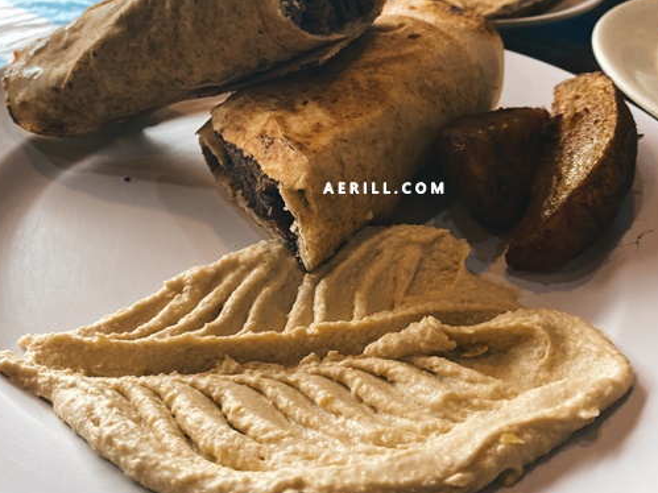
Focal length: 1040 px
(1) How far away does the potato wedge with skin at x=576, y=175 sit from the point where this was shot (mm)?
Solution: 286 millimetres
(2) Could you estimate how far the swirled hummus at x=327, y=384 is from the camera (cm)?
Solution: 24.7 centimetres
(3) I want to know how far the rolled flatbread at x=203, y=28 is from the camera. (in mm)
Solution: 298 millimetres
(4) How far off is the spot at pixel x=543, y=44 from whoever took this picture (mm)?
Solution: 424 millimetres
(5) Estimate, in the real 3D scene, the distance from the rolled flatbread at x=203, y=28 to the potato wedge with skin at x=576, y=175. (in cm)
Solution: 11.3 centimetres
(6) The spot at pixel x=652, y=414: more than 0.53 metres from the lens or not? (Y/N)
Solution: N
